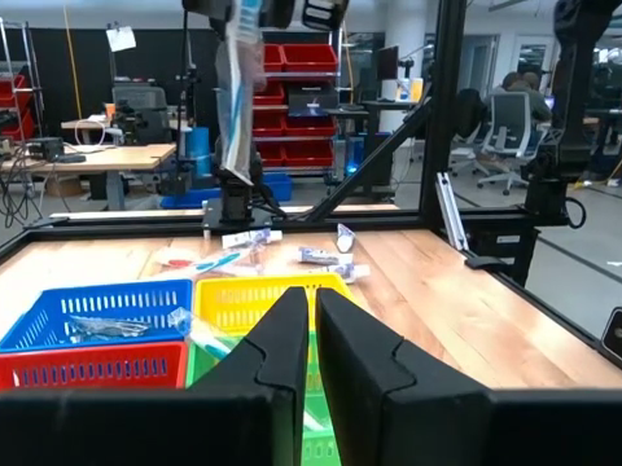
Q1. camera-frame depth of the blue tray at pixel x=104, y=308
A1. 40.5 centimetres.

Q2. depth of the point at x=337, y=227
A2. 75.8 centimetres.

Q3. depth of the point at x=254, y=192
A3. 76.0 centimetres.

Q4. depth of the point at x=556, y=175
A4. 76.7 centimetres.

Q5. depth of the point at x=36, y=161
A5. 205.5 centimetres.

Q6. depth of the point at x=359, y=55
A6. 379.0 centimetres.

